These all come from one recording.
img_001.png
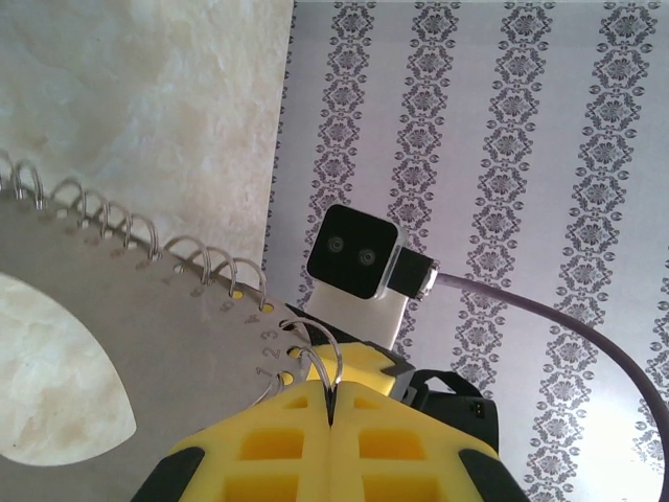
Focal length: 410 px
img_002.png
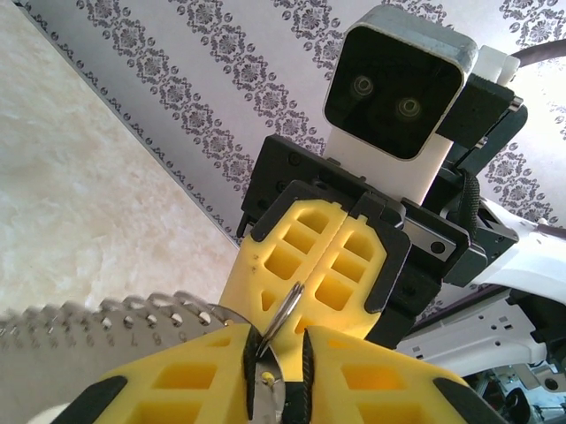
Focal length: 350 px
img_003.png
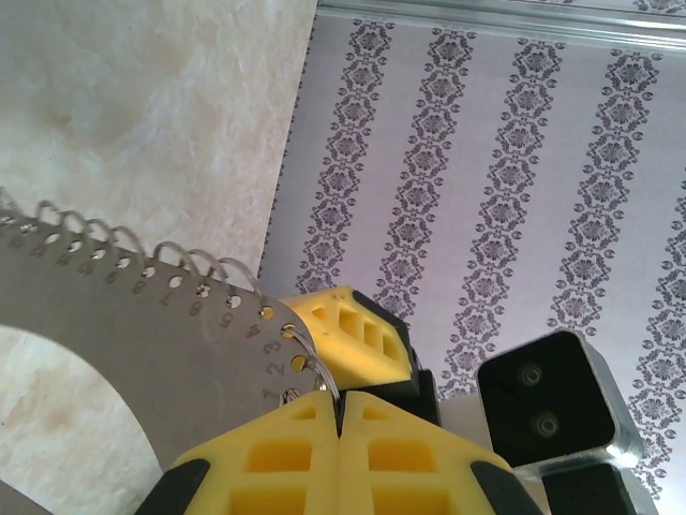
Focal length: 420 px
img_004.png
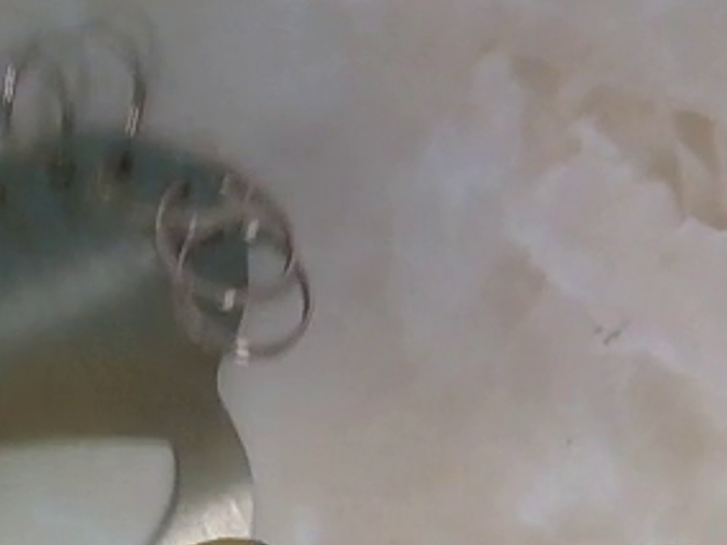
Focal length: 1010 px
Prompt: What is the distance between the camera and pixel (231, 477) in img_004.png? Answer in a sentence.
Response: From where the picture was taken, pixel (231, 477) in img_004.png is about 16.5 cm away.

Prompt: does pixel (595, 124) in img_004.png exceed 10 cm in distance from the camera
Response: Yes

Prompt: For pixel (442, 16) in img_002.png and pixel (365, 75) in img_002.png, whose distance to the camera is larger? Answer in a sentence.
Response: Between pixel (442, 16) in img_002.png and pixel (365, 75) in img_002.png, the greater distance from the camera belongs to pixel (442, 16) in img_002.png.

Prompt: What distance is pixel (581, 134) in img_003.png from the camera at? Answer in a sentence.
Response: The distance between the lens and pixel (581, 134) in img_003.png is 63.5 cm.

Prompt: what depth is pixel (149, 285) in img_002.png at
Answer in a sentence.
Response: The z-distance from the camera to pixel (149, 285) in img_002.png is 42.8 cm.

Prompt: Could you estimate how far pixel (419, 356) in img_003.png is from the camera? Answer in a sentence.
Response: Pixel (419, 356) in img_003.png appears at a camera distance of 67.9 cm.

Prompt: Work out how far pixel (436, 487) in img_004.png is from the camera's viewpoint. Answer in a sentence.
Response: The depth at pixel (436, 487) in img_004.png is 17.6 cm.

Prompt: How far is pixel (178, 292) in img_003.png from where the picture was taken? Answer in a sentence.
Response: Pixel (178, 292) in img_003.png appears at a camera distance of 14.9 cm.

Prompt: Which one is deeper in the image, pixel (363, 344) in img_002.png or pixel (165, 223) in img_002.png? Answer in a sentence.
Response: Between pixel (165, 223) in img_002.png and pixel (363, 344) in img_002.png, the object deeper in the scene is pixel (165, 223) in img_002.png.

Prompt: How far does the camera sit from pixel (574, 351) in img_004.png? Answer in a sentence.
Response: Along the camera's viewing axis, pixel (574, 351) in img_004.png is 18.5 cm out.

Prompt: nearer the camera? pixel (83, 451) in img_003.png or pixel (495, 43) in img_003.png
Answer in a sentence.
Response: For pixel (83, 451) in img_003.png versus pixel (495, 43) in img_003.png, closer to the camera is pixel (83, 451) in img_003.png.

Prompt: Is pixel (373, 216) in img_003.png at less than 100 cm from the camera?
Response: Yes

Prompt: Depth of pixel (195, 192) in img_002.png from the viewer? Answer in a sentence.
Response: The range from the camera to pixel (195, 192) in img_002.png is 71.9 cm.

